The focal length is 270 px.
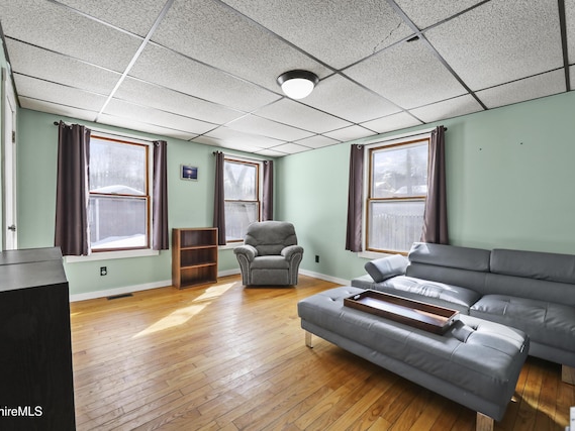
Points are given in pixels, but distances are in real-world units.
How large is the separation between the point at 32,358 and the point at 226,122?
341cm

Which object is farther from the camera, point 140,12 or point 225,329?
point 225,329

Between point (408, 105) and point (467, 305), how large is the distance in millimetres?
2230

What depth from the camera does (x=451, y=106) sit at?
3.22 m

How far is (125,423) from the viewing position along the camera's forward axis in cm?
167

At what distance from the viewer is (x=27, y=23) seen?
1.82 meters

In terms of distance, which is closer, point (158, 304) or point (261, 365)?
point (261, 365)

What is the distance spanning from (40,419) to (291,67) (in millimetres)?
2545

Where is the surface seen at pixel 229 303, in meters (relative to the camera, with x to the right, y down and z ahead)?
(-0.79, 1.21, 3.77)

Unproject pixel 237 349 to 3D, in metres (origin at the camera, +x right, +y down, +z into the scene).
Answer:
(-0.46, 1.25, 2.55)

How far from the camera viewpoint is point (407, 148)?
414 centimetres

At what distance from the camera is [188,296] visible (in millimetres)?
4056

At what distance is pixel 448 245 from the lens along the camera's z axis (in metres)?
3.46

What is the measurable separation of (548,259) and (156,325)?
415 centimetres

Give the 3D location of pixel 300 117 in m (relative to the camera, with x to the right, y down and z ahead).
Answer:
(0.17, -1.27, 3.57)

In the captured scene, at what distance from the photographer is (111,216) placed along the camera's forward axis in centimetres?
417

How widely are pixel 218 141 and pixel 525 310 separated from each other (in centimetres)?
462

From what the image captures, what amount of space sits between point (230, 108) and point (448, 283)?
329 cm

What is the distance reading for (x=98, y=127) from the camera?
3919 mm

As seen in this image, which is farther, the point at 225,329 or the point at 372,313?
the point at 225,329

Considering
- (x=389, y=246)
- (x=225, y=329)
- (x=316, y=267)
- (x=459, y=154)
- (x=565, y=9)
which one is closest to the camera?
(x=565, y=9)

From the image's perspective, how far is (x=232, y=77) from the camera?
253 centimetres

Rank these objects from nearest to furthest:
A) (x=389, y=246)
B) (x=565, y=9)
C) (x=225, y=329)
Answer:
1. (x=565, y=9)
2. (x=225, y=329)
3. (x=389, y=246)
